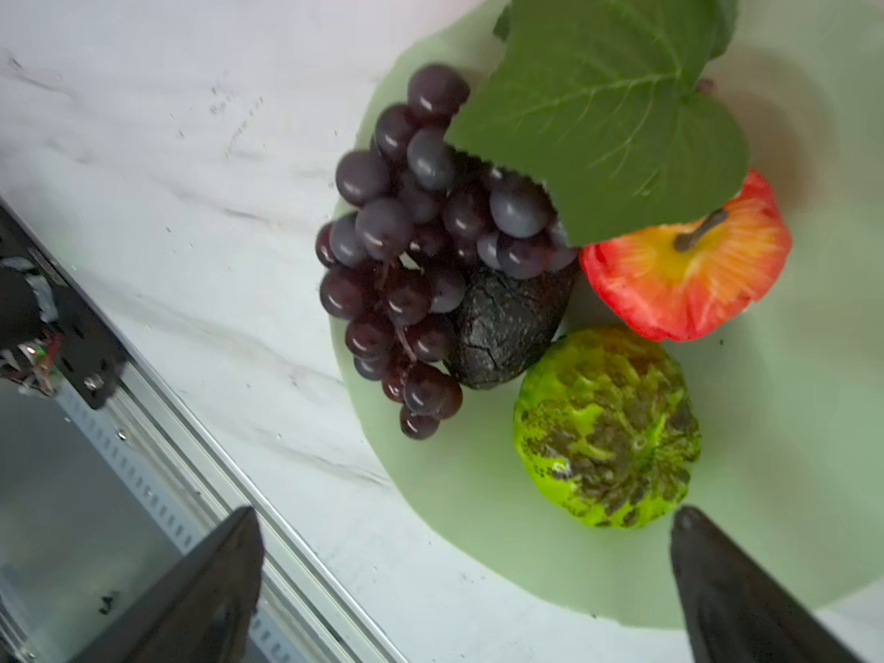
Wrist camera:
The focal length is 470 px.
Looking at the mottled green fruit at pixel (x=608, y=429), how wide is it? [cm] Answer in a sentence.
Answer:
To grasp the mottled green fruit at pixel (x=608, y=429), the gripper must open about 6.6 centimeters.
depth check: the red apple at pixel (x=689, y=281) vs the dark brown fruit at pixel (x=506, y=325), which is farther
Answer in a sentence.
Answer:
In this photo, of the red apple at pixel (x=689, y=281) and the dark brown fruit at pixel (x=506, y=325), the more distant one is the dark brown fruit.
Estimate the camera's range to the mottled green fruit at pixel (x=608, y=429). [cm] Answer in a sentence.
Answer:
The distance between the lens and the mottled green fruit at pixel (x=608, y=429) is 16.6 centimeters.
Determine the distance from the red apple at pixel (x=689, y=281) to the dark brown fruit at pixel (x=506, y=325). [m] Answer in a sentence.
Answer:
As the crow flies, the red apple at pixel (x=689, y=281) to the dark brown fruit at pixel (x=506, y=325) is 0.067 meters.
